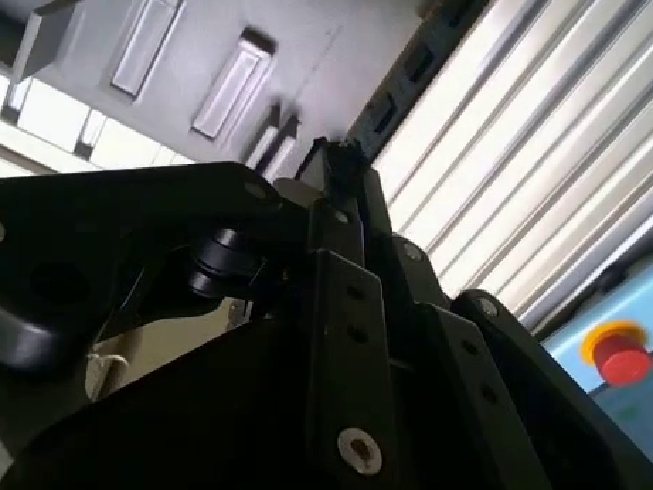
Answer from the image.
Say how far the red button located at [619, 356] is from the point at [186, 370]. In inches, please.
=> 12.0
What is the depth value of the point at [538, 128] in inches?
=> 11.5
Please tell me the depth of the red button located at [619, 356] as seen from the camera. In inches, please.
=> 12.4
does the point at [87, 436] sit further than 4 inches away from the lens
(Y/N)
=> N.
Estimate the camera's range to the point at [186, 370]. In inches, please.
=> 3.0
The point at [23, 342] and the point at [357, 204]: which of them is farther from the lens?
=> point at [357, 204]
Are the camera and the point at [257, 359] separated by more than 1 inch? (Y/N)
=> Y.
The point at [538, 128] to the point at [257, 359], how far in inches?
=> 10.1
